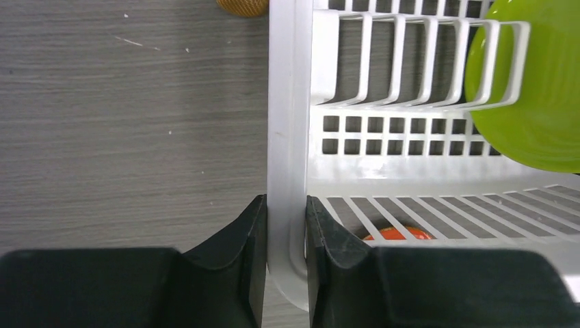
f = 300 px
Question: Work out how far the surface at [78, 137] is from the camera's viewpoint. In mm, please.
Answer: 258

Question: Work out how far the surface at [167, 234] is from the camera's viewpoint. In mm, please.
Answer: 279

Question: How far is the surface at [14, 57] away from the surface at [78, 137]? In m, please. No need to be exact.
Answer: 0.08

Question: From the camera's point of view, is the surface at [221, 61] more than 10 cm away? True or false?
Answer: True

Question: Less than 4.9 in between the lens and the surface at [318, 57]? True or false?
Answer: False

